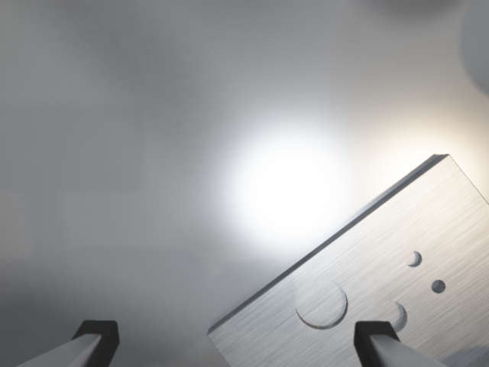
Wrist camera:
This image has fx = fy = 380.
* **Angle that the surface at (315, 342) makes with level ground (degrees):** 0 degrees
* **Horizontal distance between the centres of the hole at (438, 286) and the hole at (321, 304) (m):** 0.051m
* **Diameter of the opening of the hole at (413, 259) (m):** 0.007m
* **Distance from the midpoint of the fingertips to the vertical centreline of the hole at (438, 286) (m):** 0.083m
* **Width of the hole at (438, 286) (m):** 0.006m
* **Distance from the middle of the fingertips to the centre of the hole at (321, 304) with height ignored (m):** 0.035m
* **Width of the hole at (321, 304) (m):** 0.023m
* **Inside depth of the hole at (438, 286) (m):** 0.007m
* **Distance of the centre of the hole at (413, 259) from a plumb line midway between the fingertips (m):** 0.072m
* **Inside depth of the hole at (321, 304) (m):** 0.004m
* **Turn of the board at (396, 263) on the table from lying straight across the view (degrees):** 38 degrees
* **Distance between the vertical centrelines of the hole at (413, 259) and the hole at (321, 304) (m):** 0.045m
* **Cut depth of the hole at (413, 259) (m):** 0.004m
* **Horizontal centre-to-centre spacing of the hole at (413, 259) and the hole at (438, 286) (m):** 0.016m
